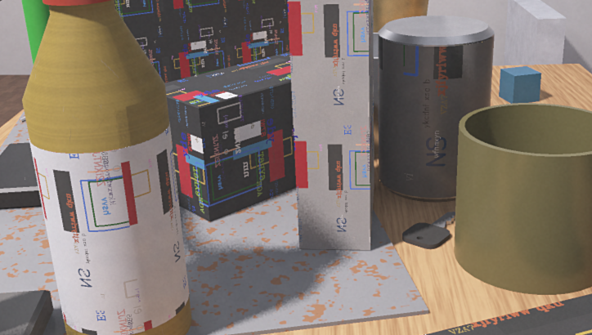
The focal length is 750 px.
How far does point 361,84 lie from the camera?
0.391 meters

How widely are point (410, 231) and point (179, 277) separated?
0.515 ft

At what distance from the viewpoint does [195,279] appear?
0.407 m

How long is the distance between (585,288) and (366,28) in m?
0.176

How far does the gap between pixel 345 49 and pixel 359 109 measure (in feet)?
0.108

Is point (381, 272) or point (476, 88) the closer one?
point (381, 272)

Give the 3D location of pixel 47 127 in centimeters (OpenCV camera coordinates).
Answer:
(-9.9, -1.6, 30.2)

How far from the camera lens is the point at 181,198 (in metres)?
0.490

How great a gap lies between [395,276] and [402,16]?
391mm

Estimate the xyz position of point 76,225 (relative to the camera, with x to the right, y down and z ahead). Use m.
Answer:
(-0.092, 0.025, 0.316)

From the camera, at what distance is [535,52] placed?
2.722m

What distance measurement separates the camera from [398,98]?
470mm

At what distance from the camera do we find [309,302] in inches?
15.00

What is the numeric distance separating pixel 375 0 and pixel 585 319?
45.8 cm

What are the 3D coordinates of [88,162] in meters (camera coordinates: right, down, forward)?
(-0.084, -0.002, 0.304)

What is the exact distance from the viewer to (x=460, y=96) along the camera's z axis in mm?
459

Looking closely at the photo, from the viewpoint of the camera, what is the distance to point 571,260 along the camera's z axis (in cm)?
37.4

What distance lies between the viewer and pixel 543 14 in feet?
8.960

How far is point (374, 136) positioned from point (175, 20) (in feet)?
0.690
